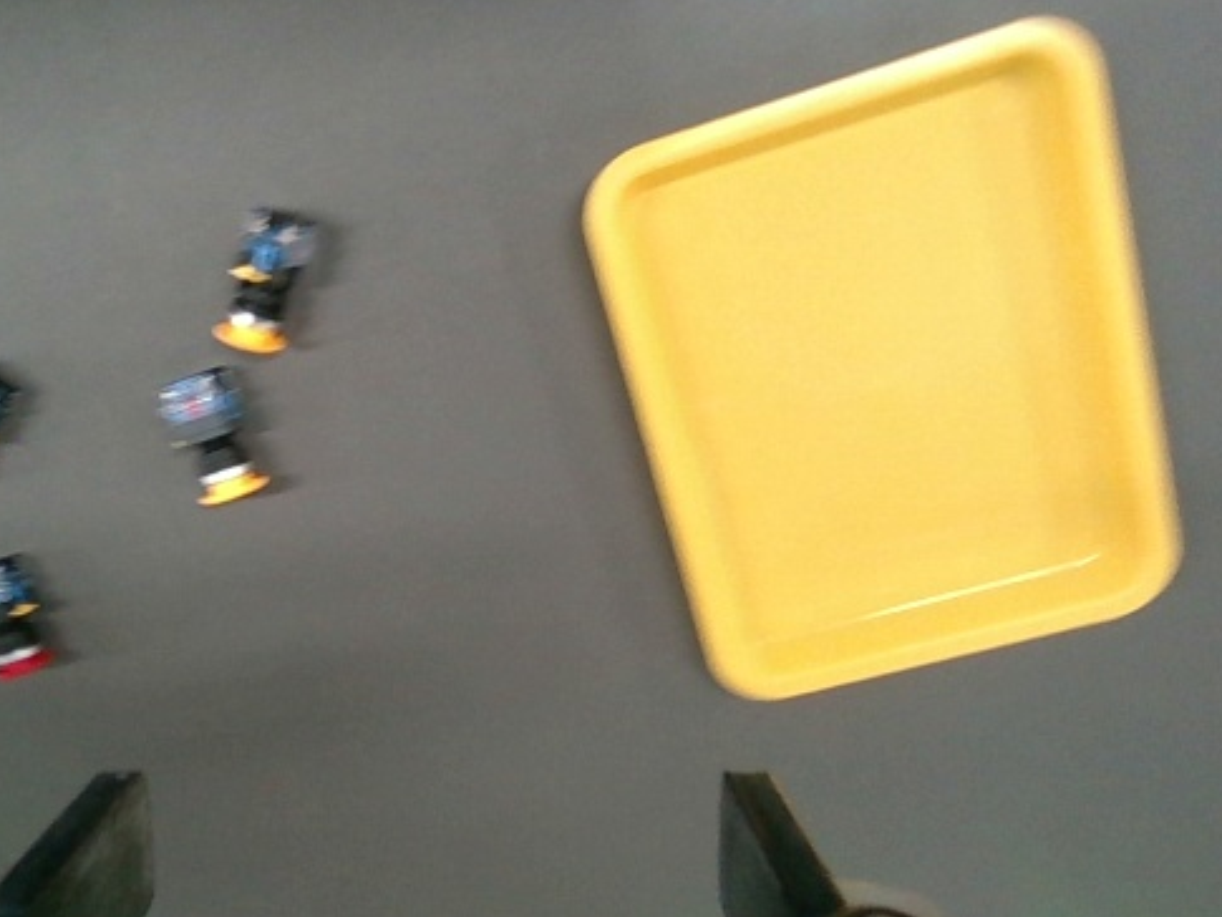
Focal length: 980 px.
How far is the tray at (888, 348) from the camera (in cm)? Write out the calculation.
True span ≈ 33.4 cm
Opposite edges: (828, 85), (970, 654)
Span in the image = sqrt((970 - 828)^2 + (654 - 85)^2) = 586 px
Depth = focal length * true span / span in the image = 980 * 33.4 / 586 = 55.9 cm
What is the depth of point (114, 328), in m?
0.594
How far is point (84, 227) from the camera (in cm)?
57.9
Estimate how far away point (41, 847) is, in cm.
12.6
